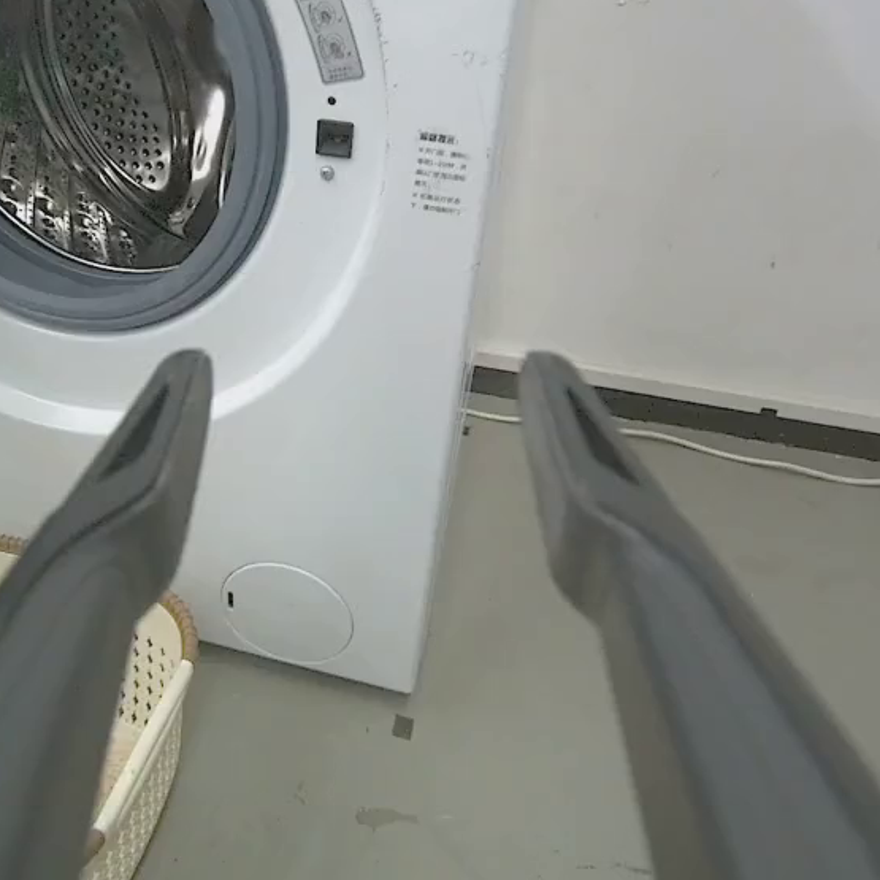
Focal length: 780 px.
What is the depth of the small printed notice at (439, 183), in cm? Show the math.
Real size ≈ 4.4 cm
Edge pixels: (437, 212), (444, 133)
Apparent size = √((444 - 437)² + (212 - 133)²) = 79 px
Depth = focal length × real size / apparent size = 780 × 4.4 / 79 = 43.4 cm
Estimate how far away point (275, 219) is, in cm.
50.4
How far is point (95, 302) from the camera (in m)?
0.57
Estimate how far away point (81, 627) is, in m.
0.07
